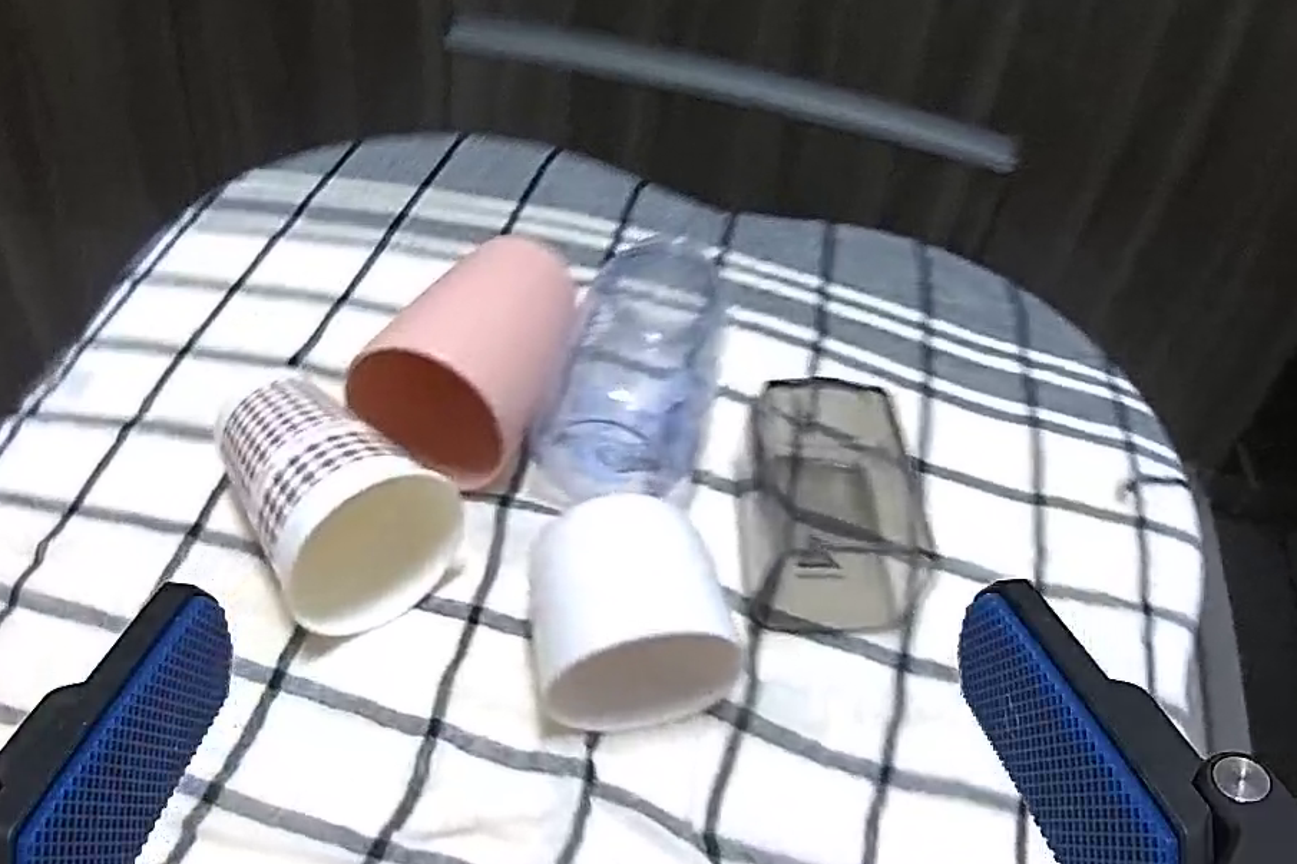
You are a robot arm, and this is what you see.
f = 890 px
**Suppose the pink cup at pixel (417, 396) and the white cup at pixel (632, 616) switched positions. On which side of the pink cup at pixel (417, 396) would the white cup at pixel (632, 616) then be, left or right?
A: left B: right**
A

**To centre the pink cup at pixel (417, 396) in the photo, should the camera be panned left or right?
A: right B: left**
B

